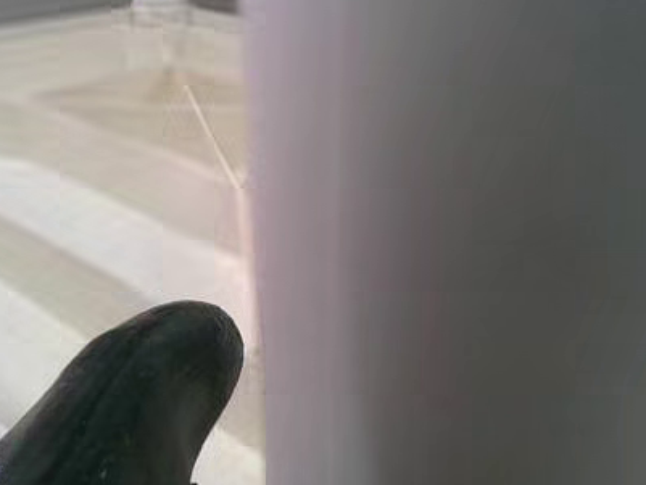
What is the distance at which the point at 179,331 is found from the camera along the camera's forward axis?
0.277 ft

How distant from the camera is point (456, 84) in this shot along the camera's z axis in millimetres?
54

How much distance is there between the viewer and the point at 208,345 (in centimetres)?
8.7

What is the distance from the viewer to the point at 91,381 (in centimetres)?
7.1

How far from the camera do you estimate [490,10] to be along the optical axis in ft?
0.169

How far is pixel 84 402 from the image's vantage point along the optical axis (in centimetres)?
6.8

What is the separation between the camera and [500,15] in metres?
0.052

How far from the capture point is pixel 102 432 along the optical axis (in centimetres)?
6.5
